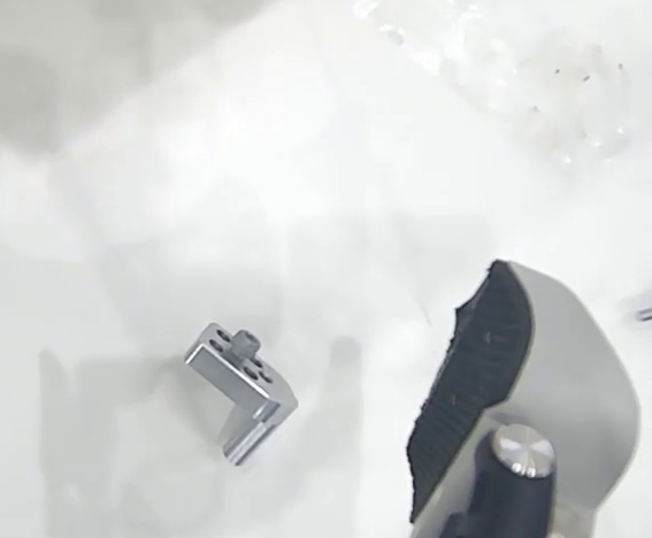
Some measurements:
(1) In the actual world, point (71,160) is how far from point (374,330)?
Solution: 0.137 metres.
(2) Let me know the depth of point (284,279).
Solution: 0.213 metres.
(3) Let me know the depth of point (28,274).
Solution: 0.198 metres.
(4) Find the depth of point (71,160).
Solution: 0.204 metres.
